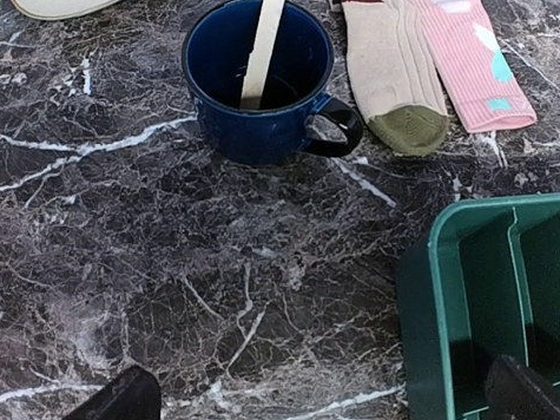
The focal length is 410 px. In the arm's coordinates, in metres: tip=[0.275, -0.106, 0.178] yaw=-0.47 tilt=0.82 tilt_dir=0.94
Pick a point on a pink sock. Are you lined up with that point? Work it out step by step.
Pink sock: at (483, 91)
Going straight down, the gripper lands at: (278, 354)
Error right in the image ≈ 0.179 m
Error up in the image ≈ 0.211 m
Image right, in the arm's axes = (cos(yaw), sin(yaw)) = (cos(-0.47), sin(-0.47)) = (0.892, -0.453)
Image up, in the arm's axes = (-sin(yaw), cos(yaw)) = (0.453, 0.892)
Move = error right · image right + error up · image up = 0.179 · (0.892, -0.453) + 0.211 · (0.453, 0.892) = (0.255, 0.107) m
New position = tip + move = (0.275, -0.106) + (0.255, 0.107) = (0.530, 0.001) m
Length of the move = √(0.255² + 0.107²) = 0.277 m
Lined up (within 0.02 m)? 0.277 ≥ 0.02, so no
